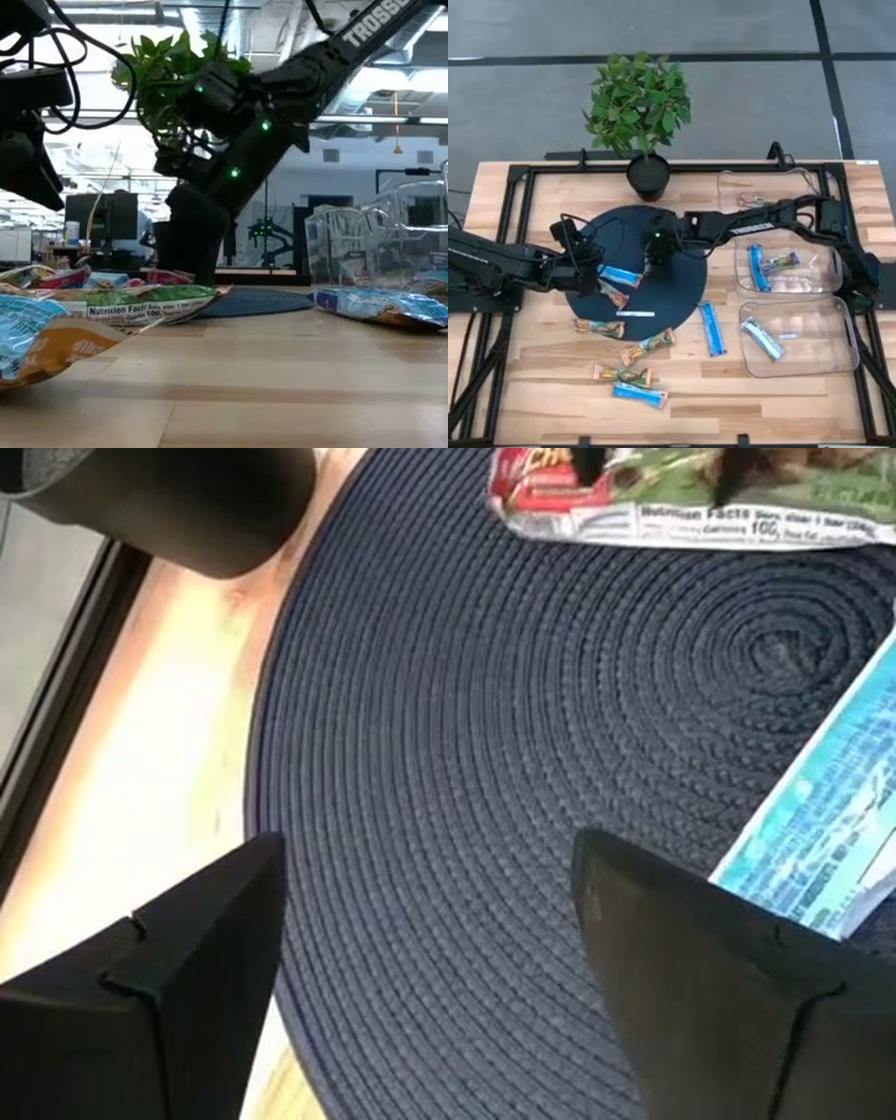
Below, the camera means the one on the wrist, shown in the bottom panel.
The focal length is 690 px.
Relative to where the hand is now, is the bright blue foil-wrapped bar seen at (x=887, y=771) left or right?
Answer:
Right for the bright blue foil-wrapped bar seen at (x=887, y=771).
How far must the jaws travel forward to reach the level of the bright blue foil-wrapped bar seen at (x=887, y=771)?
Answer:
I'd say 1.6 in.
